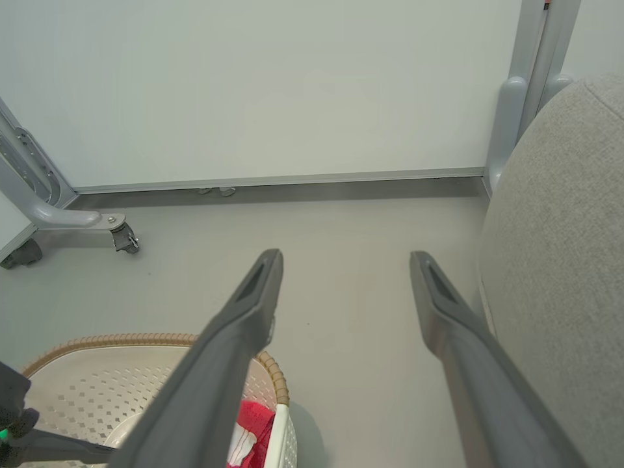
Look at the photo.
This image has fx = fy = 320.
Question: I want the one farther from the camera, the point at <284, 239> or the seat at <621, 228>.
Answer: The point at <284, 239>, it's more distant.

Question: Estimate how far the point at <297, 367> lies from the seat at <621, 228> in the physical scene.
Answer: Estimated: 394 mm.

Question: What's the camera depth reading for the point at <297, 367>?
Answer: 445 mm, roughly.

